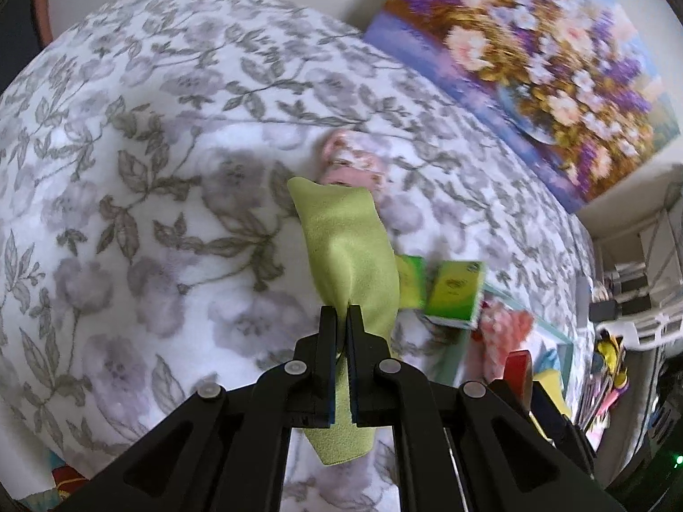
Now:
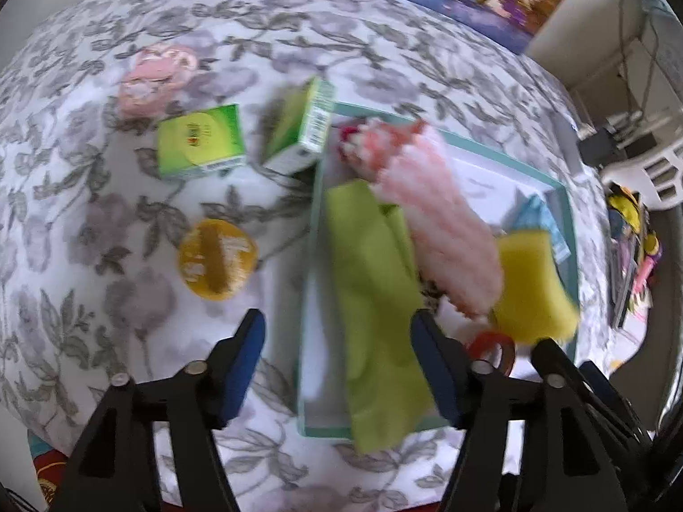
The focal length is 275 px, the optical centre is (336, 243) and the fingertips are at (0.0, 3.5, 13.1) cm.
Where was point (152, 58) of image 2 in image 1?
[350, 160]
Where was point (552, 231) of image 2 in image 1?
[557, 373]
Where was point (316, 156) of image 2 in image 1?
[470, 327]
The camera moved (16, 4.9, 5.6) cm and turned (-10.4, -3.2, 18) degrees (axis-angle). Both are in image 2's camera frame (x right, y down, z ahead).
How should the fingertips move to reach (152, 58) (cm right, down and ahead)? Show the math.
In image 1: (350, 160)
Lens distortion: too large to triangulate
Depth by eye ~ 15.7 cm
Right of the camera ~ -16.0 cm
Down from the camera ~ -16.1 cm
Offset = (right, down, depth) - fingertips = (-16.0, -16.1, 15.7) - (0.0, 3.5, 13.1) = (-16.0, -19.6, 2.6) cm
Would closing now pinch that exact spot? no
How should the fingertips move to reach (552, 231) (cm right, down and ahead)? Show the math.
In image 1: (557, 373)
Lens distortion: too large to triangulate
Depth by eye ~ 22.3 cm
Right of the camera ~ 22.8 cm
Down from the camera ~ -1.2 cm
Offset = (right, down, depth) - fingertips = (22.8, -1.2, 22.3) - (0.0, 3.5, 13.1) = (22.8, -4.7, 9.2) cm
Would closing now pinch that exact spot? no
